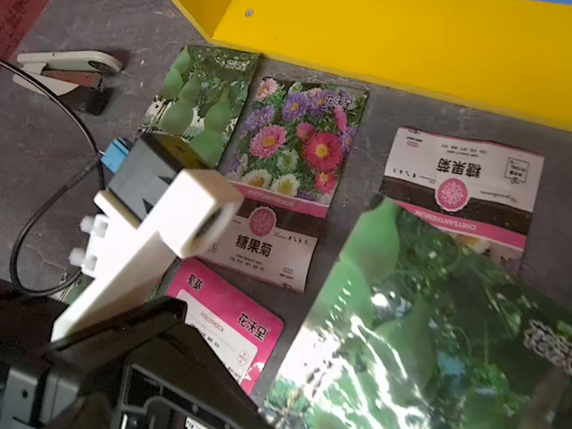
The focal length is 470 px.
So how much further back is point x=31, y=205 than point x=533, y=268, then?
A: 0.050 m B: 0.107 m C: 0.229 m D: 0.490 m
C: 0.229 m
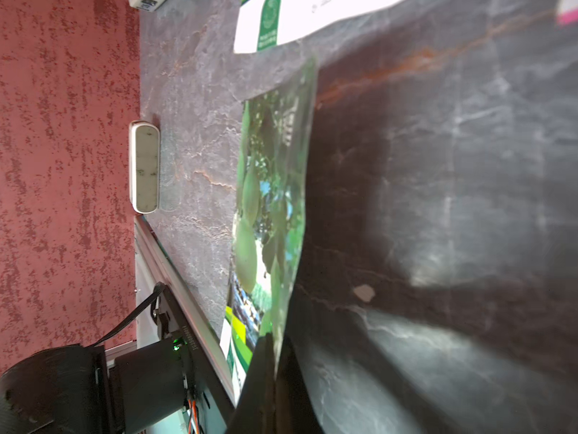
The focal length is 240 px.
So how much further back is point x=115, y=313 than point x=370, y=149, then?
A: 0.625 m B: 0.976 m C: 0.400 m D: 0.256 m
C: 0.400 m
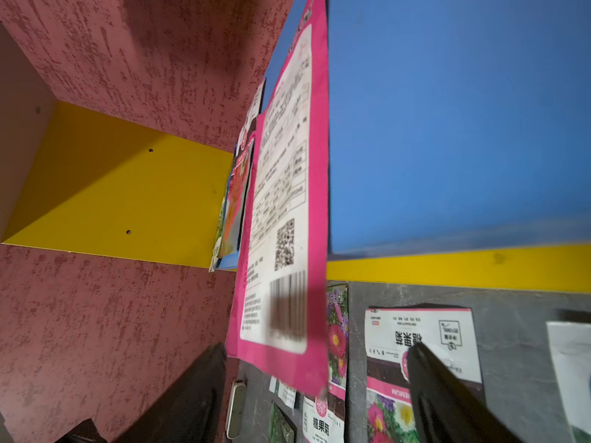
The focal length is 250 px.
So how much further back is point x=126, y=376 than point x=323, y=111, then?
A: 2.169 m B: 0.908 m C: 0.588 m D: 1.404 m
C: 0.588 m
